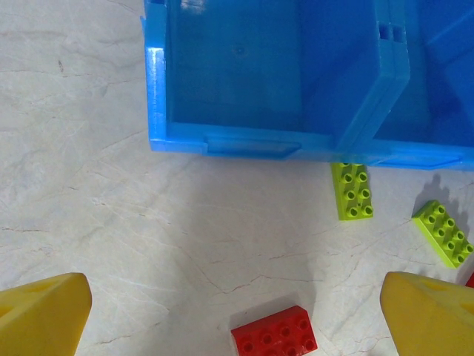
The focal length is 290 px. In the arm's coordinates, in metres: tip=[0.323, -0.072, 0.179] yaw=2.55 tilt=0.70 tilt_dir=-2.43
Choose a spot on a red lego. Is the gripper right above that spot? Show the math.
Red lego: pixel (282, 334)
Spot straight below the gripper: (193, 261)
Error right in the picture ≈ 0.070 m
Error up in the picture ≈ -0.057 m
Picture right, in the arm's axes = (cos(yaw), sin(yaw)) = (cos(2.55), sin(2.55)) = (-0.830, 0.558)
Picture up, in the arm's axes = (-sin(yaw), cos(yaw)) = (-0.558, -0.830)
Move = error right × picture right + error up × picture up = 0.070 × (-0.830, 0.558) + (-0.057) × (-0.558, -0.830) = (-0.026, 0.086) m
Goal = tip + move = (0.323, -0.072) + (-0.026, 0.086) = (0.297, 0.014) m
Distance to move = √((-0.026)² + 0.086²) = 0.090 m
Lined up (within 0.02 m)? 0.090 ≥ 0.02, so no
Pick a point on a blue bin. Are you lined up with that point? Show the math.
Blue bin: pixel (277, 79)
Spot straight below the gripper: (193, 261)
Error right in the picture ≈ 0.079 m
Error up in the picture ≈ 0.173 m
Picture right, in the arm's axes = (cos(yaw), sin(yaw)) = (cos(2.55), sin(2.55)) = (-0.830, 0.558)
Picture up, in the arm's axes = (-sin(yaw), cos(yaw)) = (-0.558, -0.830)
Move = error right × picture right + error up × picture up = 0.079 × (-0.830, 0.558) + 0.173 × (-0.558, -0.830) = (-0.162, -0.100) m
Goal = tip + move = (0.323, -0.072) + (-0.162, -0.100) = (0.161, -0.172) m
Distance to move = √((-0.162)² + (-0.100)²) = 0.190 m
Lined up (within 0.02 m)? 0.190 ≥ 0.02, so no
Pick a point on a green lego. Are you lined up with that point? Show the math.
Green lego: pixel (440, 229)
Spot straight below the gripper: (193, 261)
Error right in the picture ≈ 0.241 m
Error up in the picture ≈ 0.025 m
Picture right, in the arm's axes = (cos(yaw), sin(yaw)) = (cos(2.55), sin(2.55)) = (-0.830, 0.558)
Picture up, in the arm's axes = (-sin(yaw), cos(yaw)) = (-0.558, -0.830)
Move = error right × picture right + error up × picture up = 0.241 × (-0.830, 0.558) + 0.025 × (-0.558, -0.830) = (-0.214, 0.114) m
Goal = tip + move = (0.323, -0.072) + (-0.214, 0.114) = (0.109, 0.042) m
Distance to move = √((-0.214)² + 0.114²) = 0.242 m
Lined up (within 0.02 m)? 0.242 ≥ 0.02, so no
